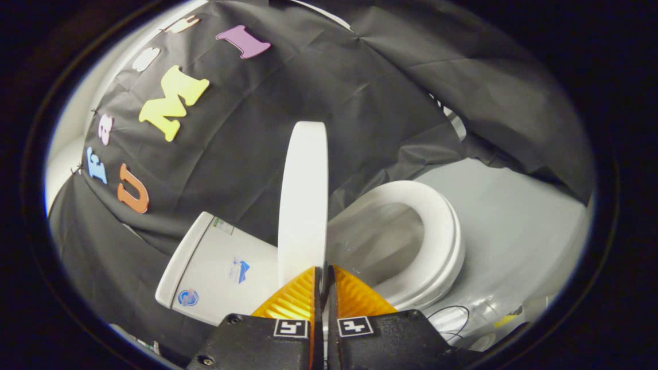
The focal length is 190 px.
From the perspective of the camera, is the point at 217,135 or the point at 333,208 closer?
the point at 217,135

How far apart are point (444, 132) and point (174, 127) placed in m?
1.484

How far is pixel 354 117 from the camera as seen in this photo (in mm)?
898

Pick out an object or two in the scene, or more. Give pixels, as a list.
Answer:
- seat (437,237)

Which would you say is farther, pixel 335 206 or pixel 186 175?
pixel 335 206

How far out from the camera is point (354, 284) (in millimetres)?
106

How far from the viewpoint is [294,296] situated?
9.0cm

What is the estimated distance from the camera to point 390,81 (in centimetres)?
75.6

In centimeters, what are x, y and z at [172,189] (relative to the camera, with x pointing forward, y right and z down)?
(78.8, -90.7, 1.0)

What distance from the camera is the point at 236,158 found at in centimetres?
86.3

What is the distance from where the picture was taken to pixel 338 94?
83.0 centimetres

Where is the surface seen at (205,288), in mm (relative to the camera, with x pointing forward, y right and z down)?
(279, -278, 266)

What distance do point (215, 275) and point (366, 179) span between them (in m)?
0.959

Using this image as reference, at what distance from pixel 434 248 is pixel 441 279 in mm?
64

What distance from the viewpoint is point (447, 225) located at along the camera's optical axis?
0.869 ft

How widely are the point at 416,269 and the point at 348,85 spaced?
920mm

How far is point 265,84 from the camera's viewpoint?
0.731m

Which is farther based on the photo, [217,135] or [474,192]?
[217,135]
